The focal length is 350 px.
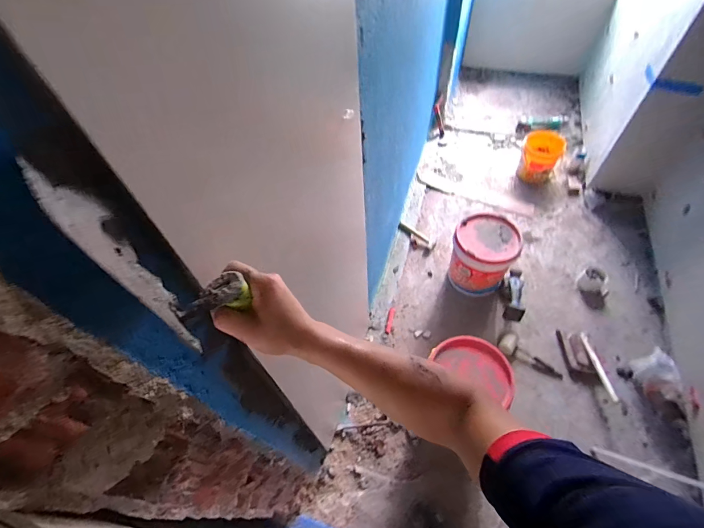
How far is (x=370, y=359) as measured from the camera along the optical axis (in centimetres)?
41.1

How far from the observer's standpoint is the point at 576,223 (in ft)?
6.741

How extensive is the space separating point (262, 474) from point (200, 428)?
1.300 ft

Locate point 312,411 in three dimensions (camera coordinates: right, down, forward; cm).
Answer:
(-16.2, 60.9, 144.4)

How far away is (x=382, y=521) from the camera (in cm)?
125.6

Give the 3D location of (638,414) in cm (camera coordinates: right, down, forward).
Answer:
(122.4, 64.2, 149.1)

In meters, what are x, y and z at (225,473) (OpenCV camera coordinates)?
(-0.232, 0.385, 0.644)

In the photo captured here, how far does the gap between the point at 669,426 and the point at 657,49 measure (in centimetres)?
160.8

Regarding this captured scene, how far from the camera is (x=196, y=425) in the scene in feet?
1.665

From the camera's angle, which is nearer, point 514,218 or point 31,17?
point 31,17

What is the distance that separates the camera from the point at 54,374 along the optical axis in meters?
0.286

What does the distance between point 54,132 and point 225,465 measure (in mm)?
602

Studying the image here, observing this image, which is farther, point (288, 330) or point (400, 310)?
point (400, 310)

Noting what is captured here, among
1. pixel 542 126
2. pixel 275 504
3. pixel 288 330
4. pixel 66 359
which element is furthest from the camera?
pixel 542 126

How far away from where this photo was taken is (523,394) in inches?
59.58

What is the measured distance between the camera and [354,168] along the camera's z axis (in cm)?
92.5

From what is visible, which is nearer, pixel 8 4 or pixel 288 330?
pixel 288 330

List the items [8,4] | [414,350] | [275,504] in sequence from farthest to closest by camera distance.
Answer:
[414,350] → [275,504] → [8,4]

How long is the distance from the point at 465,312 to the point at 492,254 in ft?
1.094

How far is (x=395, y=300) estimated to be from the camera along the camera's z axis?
1.862 m

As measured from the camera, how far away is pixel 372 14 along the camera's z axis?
2.677 ft

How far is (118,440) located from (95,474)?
0.036 meters

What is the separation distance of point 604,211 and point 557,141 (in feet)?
1.624
